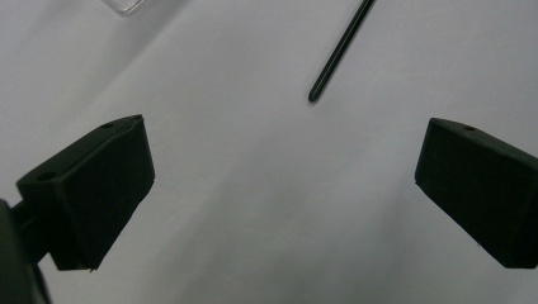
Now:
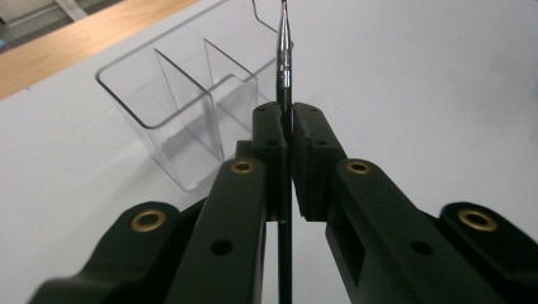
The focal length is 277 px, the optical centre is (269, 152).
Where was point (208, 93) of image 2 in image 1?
out of view
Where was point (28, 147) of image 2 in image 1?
out of view
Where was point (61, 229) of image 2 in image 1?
out of view
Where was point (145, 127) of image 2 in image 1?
out of view
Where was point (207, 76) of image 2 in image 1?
out of view
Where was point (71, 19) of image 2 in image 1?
out of view
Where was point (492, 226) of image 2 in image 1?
on the gripper
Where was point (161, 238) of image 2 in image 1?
on the gripper
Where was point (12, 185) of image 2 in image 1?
out of view
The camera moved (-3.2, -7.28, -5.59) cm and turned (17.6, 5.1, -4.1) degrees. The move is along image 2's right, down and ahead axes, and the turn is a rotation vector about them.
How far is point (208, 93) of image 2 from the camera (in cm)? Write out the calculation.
Match in image 1: out of view, so can't triangulate
Depth by eye ≈ 16.4 cm
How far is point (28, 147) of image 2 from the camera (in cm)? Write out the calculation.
Match in image 1: out of view, so can't triangulate
Depth by eye ≈ 25.3 cm
